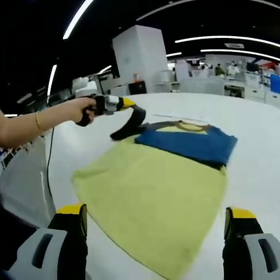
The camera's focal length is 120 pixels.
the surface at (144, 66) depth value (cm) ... 263
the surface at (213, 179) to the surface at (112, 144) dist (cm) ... 35
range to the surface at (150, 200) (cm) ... 21
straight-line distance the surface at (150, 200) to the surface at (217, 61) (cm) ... 705
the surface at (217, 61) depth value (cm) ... 439
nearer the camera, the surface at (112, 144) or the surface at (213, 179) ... surface at (213, 179)
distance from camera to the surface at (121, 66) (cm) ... 307
